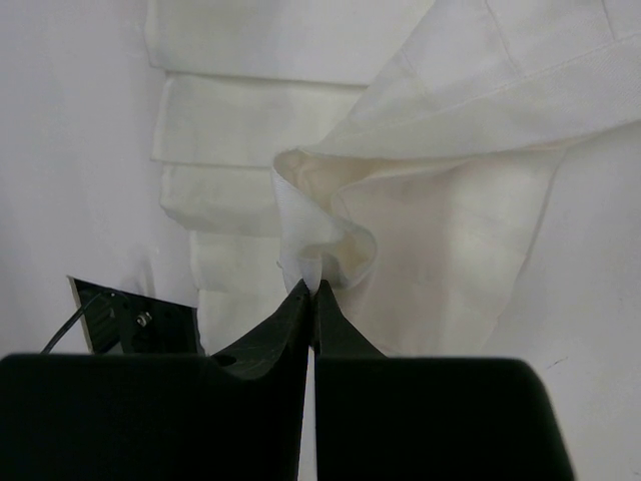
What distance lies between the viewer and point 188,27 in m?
0.22

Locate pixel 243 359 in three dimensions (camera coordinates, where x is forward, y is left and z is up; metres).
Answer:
(0.075, 0.016, -0.023)

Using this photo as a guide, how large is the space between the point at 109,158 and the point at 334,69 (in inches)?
6.75

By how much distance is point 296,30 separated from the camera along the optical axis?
8.34 inches

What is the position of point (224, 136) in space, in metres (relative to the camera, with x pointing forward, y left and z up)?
(0.248, 0.066, 0.064)

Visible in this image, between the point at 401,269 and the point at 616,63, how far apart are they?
14.5cm

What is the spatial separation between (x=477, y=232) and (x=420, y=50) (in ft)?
0.34

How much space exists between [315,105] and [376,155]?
58 millimetres

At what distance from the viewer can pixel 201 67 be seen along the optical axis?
0.23 m

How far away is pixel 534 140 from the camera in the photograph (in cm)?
18.9

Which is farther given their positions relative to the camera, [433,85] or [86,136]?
[86,136]

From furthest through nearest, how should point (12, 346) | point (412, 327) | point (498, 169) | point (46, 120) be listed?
point (12, 346), point (46, 120), point (412, 327), point (498, 169)

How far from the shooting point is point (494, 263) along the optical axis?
0.751ft

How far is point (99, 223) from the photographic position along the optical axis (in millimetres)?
301

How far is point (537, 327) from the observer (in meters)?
0.24

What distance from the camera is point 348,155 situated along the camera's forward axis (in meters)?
0.19

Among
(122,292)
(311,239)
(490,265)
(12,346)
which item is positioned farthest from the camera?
(12,346)

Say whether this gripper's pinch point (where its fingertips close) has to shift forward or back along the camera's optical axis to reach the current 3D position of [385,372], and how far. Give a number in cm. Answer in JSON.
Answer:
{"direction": "back", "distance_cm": 11.6}

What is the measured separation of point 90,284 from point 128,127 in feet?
0.50

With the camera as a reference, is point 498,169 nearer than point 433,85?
No

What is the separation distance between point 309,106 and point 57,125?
0.19m

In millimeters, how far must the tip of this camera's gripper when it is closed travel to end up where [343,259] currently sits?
18

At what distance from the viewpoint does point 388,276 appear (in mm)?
245

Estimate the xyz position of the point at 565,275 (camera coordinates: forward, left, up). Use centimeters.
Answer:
(22.6, -13.7, -2.2)

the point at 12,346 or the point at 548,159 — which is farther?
the point at 12,346

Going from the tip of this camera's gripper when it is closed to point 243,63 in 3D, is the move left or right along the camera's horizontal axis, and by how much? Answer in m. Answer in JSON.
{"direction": "left", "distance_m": 0.044}

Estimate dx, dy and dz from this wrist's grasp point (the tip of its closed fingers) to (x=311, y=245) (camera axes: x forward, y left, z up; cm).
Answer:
(0.5, 0.1, 1.6)
